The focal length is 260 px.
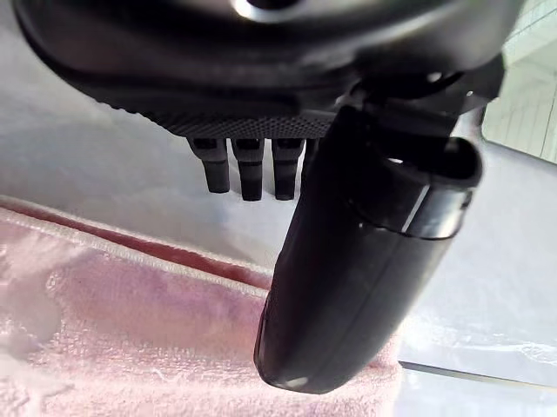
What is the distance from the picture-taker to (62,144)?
193 mm

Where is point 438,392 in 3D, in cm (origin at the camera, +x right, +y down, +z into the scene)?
(13.0, 15.3, 24.1)

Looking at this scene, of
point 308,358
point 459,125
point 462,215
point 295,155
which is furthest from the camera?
point 459,125

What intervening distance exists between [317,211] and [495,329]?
0.283 meters

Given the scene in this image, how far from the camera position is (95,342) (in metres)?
0.146

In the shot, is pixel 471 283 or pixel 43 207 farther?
pixel 471 283

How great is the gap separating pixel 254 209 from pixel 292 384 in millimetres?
148

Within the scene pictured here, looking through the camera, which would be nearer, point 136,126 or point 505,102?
point 136,126

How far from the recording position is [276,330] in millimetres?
80

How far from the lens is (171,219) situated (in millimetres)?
206

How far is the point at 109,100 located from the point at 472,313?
11.76 inches

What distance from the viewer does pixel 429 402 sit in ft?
0.788

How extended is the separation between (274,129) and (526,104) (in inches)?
10.93

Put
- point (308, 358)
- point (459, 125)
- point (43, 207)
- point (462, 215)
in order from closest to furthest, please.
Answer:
point (462, 215) < point (308, 358) < point (43, 207) < point (459, 125)

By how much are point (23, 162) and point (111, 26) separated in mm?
220

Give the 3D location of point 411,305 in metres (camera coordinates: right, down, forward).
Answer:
(0.029, 0.021, 0.066)

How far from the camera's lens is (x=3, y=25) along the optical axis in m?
0.186

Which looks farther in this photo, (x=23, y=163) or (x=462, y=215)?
(x=23, y=163)

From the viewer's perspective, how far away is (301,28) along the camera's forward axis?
4.0 cm

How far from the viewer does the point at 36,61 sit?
190 mm

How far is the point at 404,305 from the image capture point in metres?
0.063

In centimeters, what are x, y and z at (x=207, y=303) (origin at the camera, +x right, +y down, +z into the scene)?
(-5.0, 5.0, 16.1)

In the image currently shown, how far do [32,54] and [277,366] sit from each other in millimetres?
266
